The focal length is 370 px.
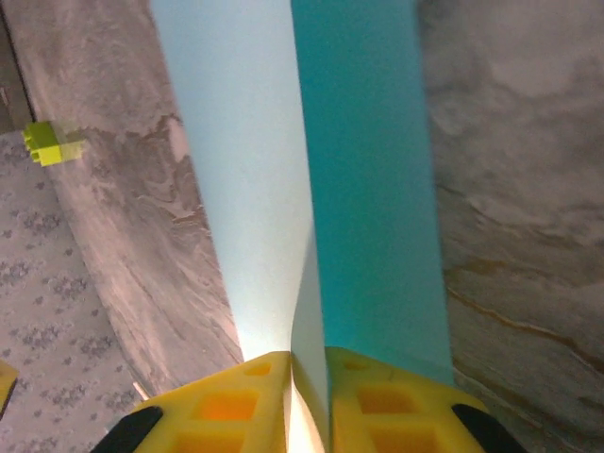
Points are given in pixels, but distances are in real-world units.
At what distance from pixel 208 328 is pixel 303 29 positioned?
0.175 m

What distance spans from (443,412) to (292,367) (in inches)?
1.55

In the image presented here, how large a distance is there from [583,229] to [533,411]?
3.9 cm

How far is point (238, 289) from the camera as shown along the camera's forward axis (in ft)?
0.502

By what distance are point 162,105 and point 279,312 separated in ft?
0.312

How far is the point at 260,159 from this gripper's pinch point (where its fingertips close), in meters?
0.058

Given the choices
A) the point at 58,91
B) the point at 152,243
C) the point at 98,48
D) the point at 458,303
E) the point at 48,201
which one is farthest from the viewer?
the point at 48,201

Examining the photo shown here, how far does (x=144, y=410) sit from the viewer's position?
6.4 centimetres

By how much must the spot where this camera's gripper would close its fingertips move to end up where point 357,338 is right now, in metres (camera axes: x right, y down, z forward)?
(0.013, -0.006, 0.003)

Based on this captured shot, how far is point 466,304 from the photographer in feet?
0.238

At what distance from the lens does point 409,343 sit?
0.086m

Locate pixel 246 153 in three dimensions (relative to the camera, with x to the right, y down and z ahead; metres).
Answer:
(-0.017, -0.022, 0.110)

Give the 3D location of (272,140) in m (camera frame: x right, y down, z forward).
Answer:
(-0.008, -0.023, 0.098)

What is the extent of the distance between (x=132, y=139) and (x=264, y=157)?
0.399 feet

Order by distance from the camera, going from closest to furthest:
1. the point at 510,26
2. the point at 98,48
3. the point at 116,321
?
the point at 510,26 → the point at 98,48 → the point at 116,321

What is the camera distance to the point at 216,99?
11.4 cm

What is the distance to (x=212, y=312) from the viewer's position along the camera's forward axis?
0.192 metres

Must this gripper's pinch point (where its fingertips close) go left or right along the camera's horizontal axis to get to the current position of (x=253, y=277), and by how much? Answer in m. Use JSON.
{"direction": "left", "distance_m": 0.019}

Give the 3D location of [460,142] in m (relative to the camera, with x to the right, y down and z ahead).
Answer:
(0.027, -0.014, 0.062)

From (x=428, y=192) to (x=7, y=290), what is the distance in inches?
27.02

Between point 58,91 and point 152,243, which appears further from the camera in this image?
point 58,91

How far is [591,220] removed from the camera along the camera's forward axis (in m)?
0.052

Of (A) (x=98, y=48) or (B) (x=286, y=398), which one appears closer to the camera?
(B) (x=286, y=398)

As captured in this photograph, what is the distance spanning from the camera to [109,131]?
0.220m

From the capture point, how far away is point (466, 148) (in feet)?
0.203

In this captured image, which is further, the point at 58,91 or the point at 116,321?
the point at 116,321

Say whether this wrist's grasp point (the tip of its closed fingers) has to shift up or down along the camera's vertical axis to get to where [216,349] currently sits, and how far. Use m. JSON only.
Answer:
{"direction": "down", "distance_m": 0.035}
